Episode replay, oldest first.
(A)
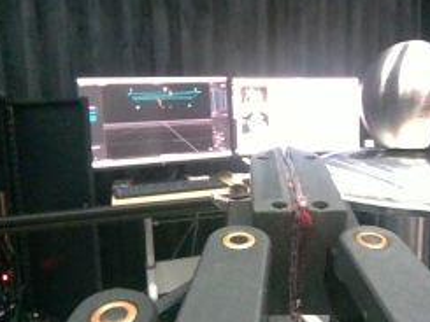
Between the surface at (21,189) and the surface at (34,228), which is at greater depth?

surface at (21,189)

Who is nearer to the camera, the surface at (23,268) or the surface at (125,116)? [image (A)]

surface at (125,116)

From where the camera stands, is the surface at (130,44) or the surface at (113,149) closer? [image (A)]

surface at (113,149)

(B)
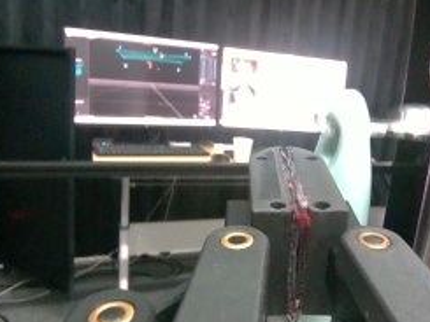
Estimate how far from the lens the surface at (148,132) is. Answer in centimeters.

163

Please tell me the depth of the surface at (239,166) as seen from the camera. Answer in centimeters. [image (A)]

168

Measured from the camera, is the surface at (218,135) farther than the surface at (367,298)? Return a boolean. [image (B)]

True

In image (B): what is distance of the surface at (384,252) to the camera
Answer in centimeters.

7

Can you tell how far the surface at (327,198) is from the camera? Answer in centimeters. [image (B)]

8

